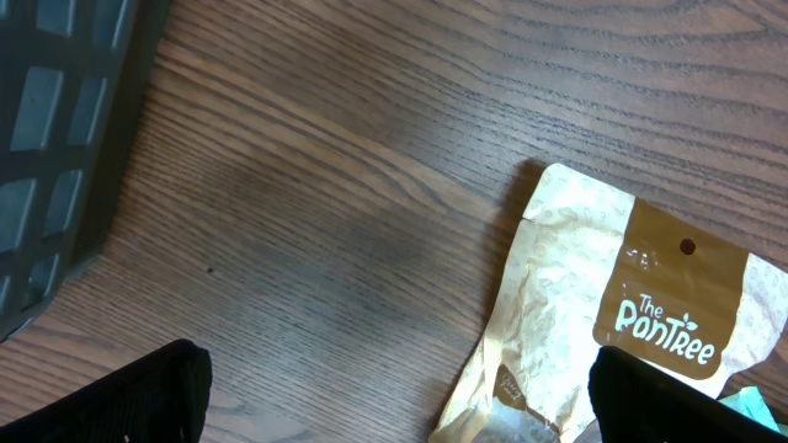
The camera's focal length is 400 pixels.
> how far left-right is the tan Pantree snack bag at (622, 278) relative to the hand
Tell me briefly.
Just about 9.9 centimeters to the right.
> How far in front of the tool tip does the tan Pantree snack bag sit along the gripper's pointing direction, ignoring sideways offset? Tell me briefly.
Around 7.4 centimeters to go.
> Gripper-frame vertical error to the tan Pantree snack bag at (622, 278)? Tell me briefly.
You'd move 2.6 centimeters down.
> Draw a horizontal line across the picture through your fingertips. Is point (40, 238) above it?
Yes.
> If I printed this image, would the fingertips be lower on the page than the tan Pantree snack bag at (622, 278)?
Yes.
